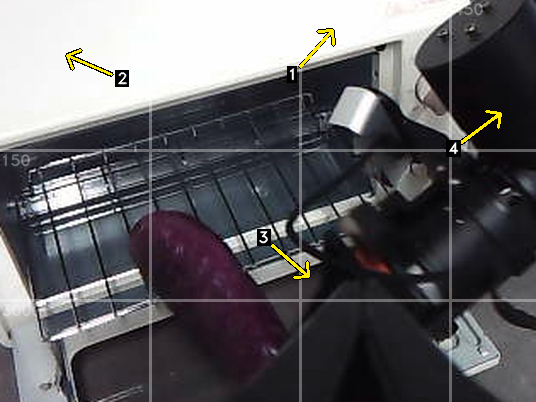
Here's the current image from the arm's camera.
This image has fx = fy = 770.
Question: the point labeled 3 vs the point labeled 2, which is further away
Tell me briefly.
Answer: The point labeled 3 is the more distant one.

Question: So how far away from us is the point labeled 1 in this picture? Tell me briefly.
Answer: The camera is 49.4cm from the point labeled 1.

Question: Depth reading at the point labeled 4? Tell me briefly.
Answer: I'd estimate 33.8cm.

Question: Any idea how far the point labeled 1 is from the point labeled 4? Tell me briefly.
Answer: ~18.3cm

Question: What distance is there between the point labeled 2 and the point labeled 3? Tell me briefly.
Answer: Roughly 24.2cm.

